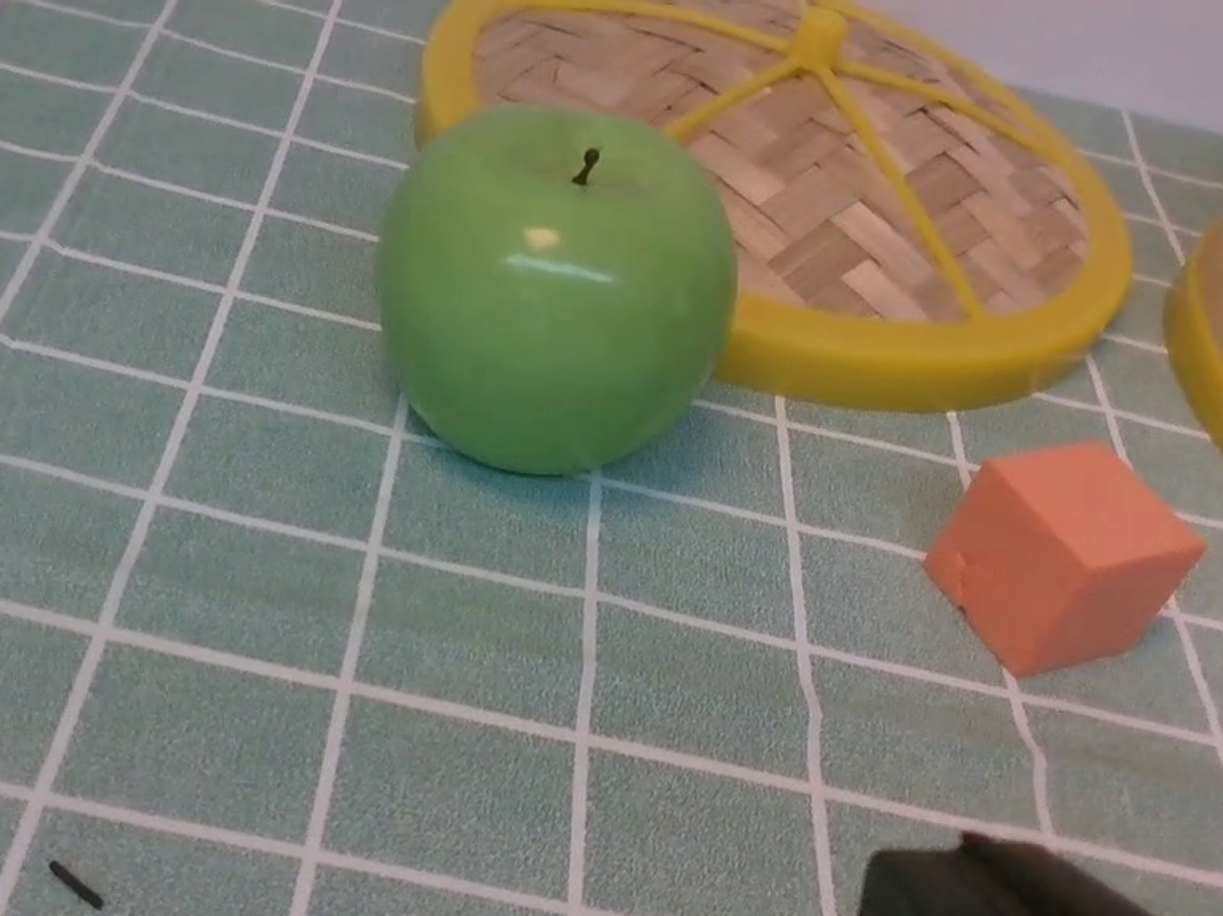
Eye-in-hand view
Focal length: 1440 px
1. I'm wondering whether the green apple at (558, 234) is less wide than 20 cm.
yep
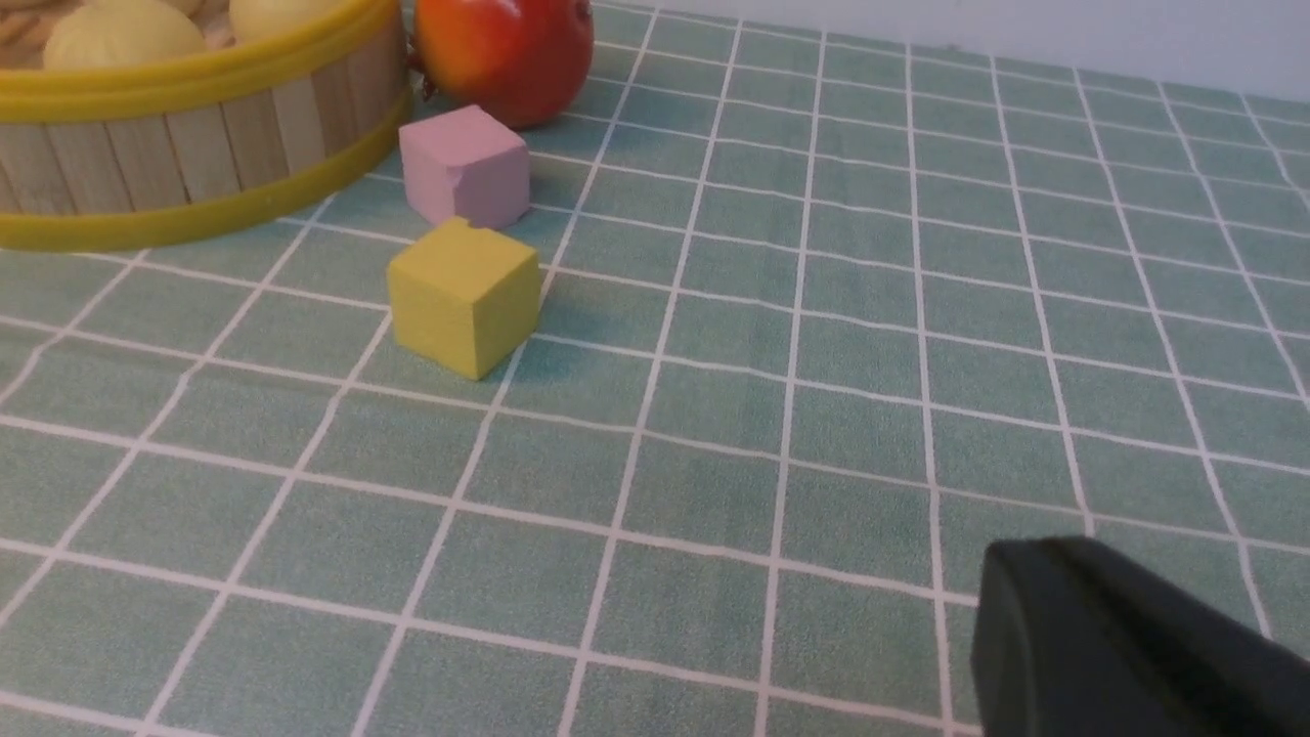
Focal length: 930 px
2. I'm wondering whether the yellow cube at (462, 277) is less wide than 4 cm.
nope
